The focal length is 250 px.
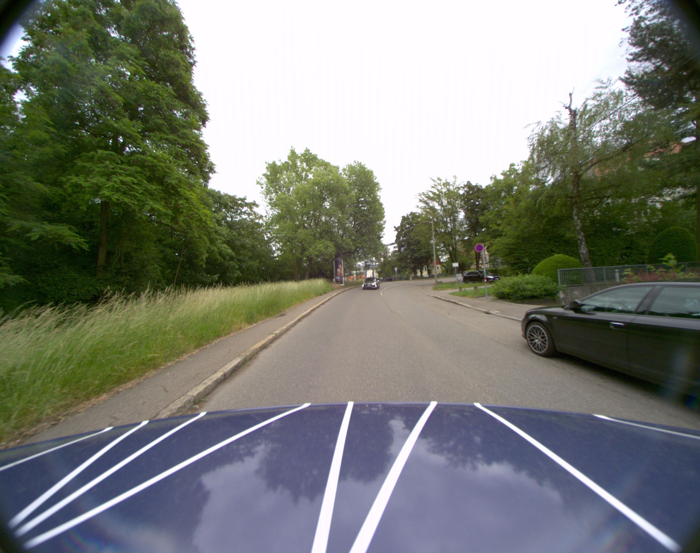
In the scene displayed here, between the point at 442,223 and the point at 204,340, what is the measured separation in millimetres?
36692

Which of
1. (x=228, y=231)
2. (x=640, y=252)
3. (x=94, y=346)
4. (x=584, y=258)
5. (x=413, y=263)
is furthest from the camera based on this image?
(x=413, y=263)

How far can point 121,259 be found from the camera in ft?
32.2

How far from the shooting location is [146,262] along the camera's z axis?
10261 mm

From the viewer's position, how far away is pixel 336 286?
2916cm

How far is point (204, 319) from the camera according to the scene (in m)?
6.81

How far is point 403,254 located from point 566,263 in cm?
4976

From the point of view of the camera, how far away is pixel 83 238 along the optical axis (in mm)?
8900

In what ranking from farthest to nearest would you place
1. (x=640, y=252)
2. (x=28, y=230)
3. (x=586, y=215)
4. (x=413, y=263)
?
(x=413, y=263), (x=640, y=252), (x=586, y=215), (x=28, y=230)

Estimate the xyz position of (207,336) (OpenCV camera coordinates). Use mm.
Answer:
(-3592, 1418, 6137)

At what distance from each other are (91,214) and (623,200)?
29.2 m

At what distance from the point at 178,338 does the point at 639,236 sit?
2741 centimetres

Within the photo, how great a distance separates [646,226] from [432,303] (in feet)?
57.9

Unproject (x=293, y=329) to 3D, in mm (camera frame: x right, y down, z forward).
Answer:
(-1890, 1633, 8024)

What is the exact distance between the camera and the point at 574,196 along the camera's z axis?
1459cm

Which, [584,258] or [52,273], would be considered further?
[584,258]

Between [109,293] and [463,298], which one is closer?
[109,293]

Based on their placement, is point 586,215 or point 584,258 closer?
point 584,258

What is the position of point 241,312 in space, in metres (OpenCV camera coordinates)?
(-4.12, 1.23, 9.22)

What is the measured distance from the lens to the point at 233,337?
7037mm

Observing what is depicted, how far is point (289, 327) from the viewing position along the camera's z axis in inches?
306

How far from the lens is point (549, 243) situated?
15410 mm

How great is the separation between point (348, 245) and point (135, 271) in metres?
22.9
